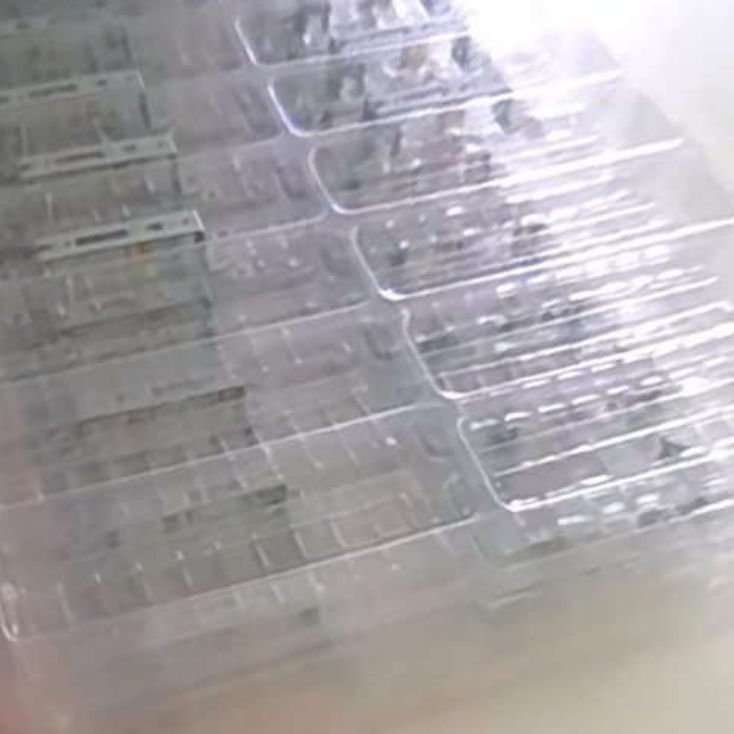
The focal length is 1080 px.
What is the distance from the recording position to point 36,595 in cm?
35.9

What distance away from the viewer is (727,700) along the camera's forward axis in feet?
1.465

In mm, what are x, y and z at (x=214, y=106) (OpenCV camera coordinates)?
(-74, -122, 539)

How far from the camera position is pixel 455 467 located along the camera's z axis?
414 mm

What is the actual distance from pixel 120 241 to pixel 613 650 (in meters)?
0.266

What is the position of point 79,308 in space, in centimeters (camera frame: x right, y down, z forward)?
(-12.2, -2.4, 45.9)

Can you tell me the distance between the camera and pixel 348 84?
1.860ft

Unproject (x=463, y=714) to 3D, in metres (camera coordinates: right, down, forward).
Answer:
(0.039, 0.138, 0.420)

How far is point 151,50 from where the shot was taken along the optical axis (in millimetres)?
563

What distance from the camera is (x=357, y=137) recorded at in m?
0.523

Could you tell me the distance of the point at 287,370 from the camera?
1.461 ft

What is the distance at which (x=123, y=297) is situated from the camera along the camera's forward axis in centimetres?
46.5

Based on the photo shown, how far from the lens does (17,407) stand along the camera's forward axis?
15.90 inches

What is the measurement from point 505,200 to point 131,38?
203 mm
